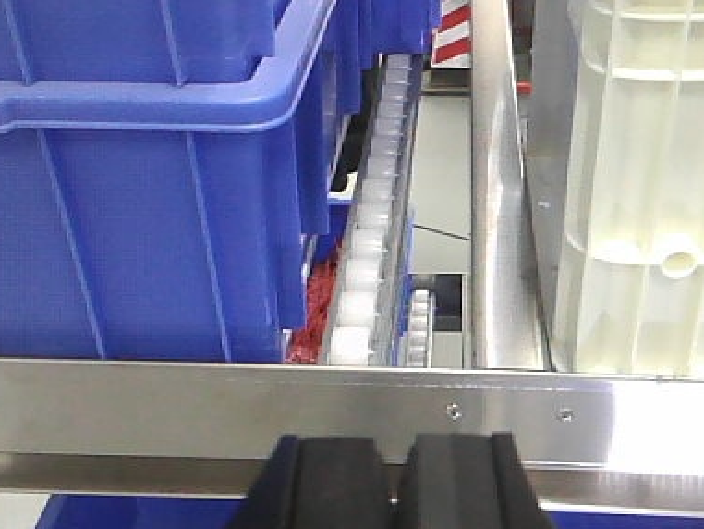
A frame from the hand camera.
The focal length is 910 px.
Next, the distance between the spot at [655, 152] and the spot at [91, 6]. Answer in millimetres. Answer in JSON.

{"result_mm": 247}

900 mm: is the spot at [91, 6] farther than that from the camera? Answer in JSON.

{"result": false}

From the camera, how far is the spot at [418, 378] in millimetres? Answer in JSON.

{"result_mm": 448}

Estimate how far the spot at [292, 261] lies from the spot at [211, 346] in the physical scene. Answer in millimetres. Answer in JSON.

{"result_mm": 60}

